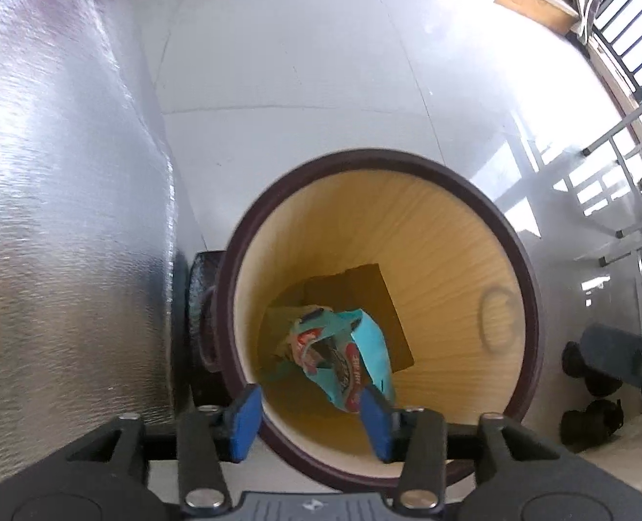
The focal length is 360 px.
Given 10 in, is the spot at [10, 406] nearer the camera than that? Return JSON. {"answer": true}
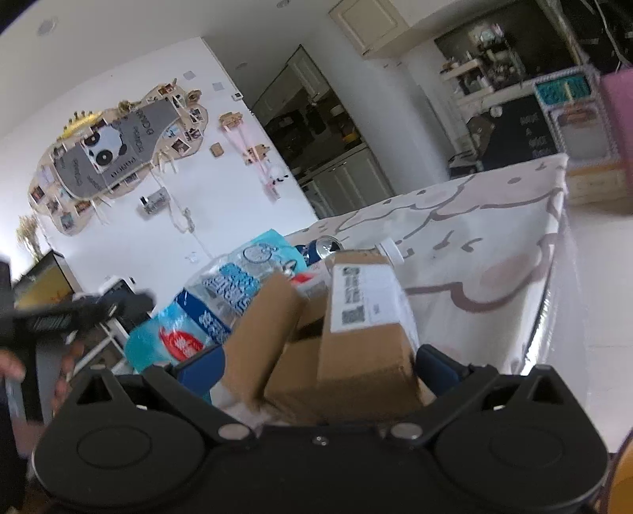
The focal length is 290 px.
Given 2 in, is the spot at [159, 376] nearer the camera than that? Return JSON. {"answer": false}
